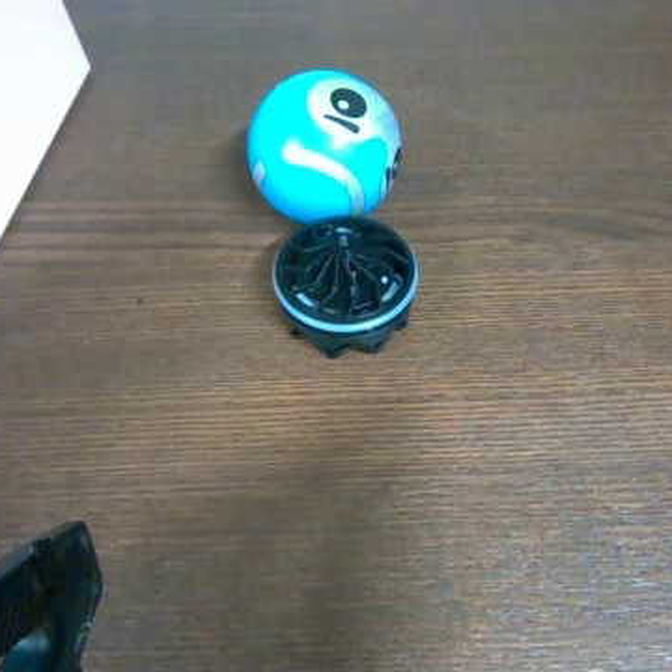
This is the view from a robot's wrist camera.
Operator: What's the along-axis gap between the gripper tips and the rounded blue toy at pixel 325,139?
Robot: About 15.2 centimeters along the axis.
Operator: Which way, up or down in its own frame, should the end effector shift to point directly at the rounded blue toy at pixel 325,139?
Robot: You'd move up.
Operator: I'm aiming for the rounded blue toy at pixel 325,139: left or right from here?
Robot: Easy: left.
